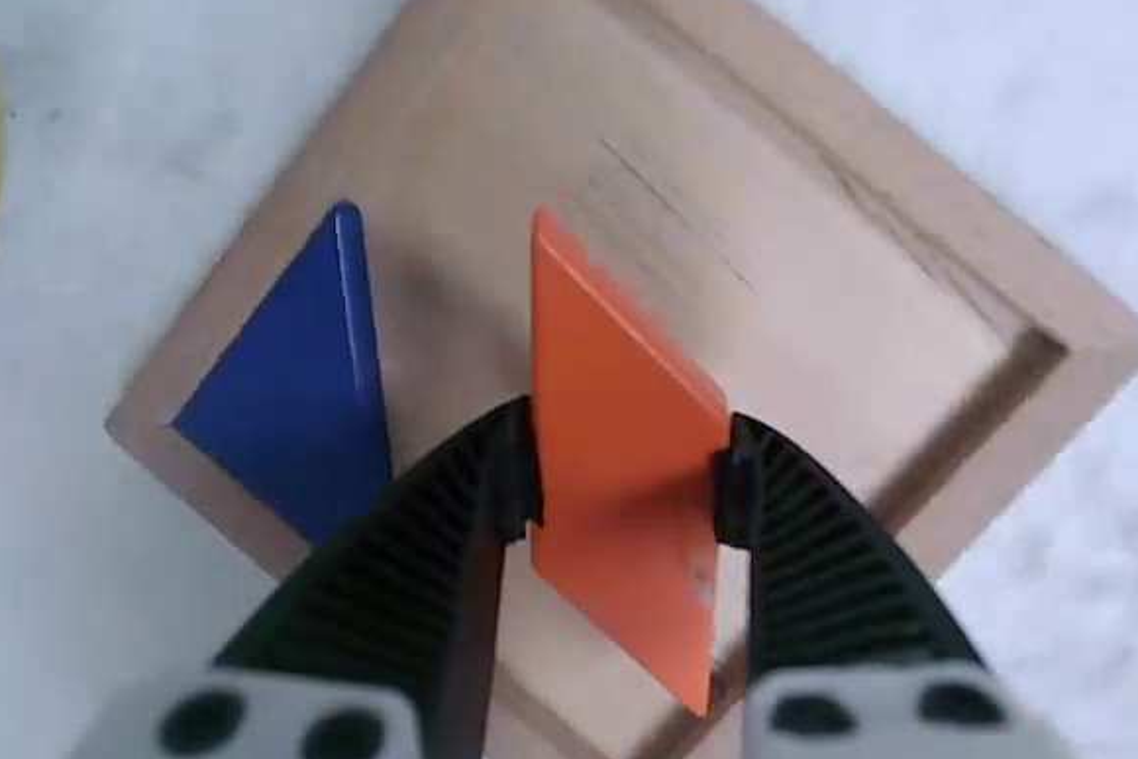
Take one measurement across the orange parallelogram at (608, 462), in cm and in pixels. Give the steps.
Physical size ≈ 2.4 cm
Opposite edges: (537, 463), (716, 462)
Size in the image = √((716 − 537)² + (463 − 462)²) = 179 px
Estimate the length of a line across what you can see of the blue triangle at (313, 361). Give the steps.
Physical size ≈ 2.7 cm
Opposite edges: (252, 315), (385, 415)
Size in the image = √((385 − 252)² + (415 − 315)²) = 166 px
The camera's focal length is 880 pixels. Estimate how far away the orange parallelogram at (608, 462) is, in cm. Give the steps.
Distance = focal length × physical size ÷ size in the image = 880 × 2.4 ÷ 179 = 11.8 cm
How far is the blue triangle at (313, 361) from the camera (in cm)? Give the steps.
Distance = focal length × physical size ÷ size in the image = 880 × 2.7 ÷ 166 = 14.3 cm
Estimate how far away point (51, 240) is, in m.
0.142
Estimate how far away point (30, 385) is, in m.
0.146
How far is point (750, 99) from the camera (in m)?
0.136
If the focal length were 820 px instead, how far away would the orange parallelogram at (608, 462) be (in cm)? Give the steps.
Distance = focal length × physical size ÷ size in the image = 820 × 2.4 ÷ 179 = 11.0 cm
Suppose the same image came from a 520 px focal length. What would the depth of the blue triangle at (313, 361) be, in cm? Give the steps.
Distance = focal length × physical size ÷ size in the image = 520 × 2.7 ÷ 166 = 8.5 cm
